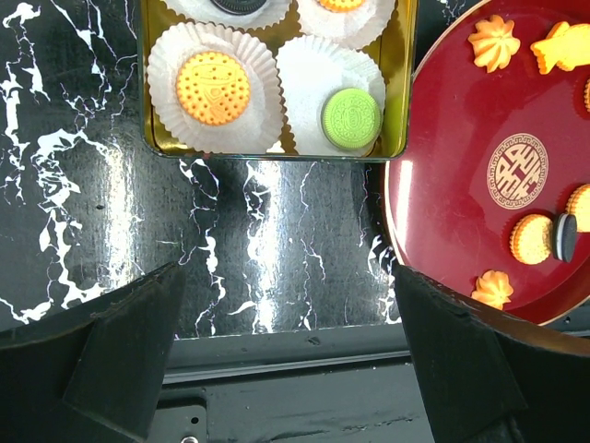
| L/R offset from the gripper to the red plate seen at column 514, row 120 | Right: 199 millimetres |
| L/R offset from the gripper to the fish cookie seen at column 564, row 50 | Right: 231 millimetres |
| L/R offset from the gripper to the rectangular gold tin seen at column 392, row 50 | Right: 71 millimetres |
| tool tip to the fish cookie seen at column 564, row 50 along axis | 231 millimetres |
